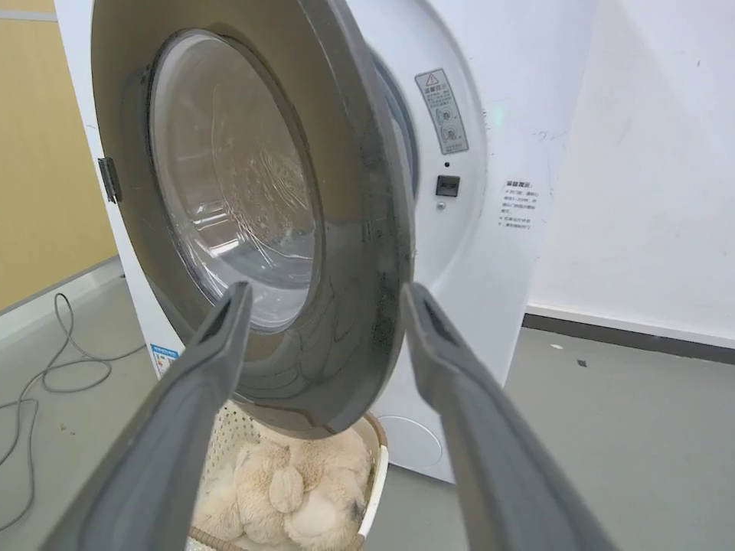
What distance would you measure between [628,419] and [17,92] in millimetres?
1537

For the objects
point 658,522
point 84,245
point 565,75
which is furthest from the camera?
point 84,245

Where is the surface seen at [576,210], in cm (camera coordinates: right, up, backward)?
(44.0, 13.9, -85.2)

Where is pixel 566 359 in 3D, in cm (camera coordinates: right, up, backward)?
(44.9, -19.1, -91.0)

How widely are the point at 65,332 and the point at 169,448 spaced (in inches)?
45.86

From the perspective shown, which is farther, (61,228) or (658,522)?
(61,228)

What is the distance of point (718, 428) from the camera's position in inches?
29.58

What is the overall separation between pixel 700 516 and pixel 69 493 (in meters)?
0.988

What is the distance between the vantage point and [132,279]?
0.593 m

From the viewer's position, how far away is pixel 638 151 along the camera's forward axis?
2.545 feet

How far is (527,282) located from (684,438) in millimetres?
594

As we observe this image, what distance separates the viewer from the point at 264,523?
0.467 meters

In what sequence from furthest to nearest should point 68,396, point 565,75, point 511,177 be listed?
1. point 68,396
2. point 511,177
3. point 565,75

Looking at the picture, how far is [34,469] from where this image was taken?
574 mm

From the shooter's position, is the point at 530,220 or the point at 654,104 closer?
the point at 530,220

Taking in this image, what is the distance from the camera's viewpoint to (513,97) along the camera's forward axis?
0.341m

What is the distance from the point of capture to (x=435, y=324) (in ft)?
0.318

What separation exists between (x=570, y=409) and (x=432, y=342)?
82.5 centimetres

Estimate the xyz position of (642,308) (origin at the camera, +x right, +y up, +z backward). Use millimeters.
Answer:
(612, -73, -906)

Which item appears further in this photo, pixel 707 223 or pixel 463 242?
pixel 707 223

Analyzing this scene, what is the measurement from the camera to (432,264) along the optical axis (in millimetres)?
451

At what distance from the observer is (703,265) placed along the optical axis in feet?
2.741

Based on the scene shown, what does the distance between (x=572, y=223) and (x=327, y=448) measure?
70.7cm
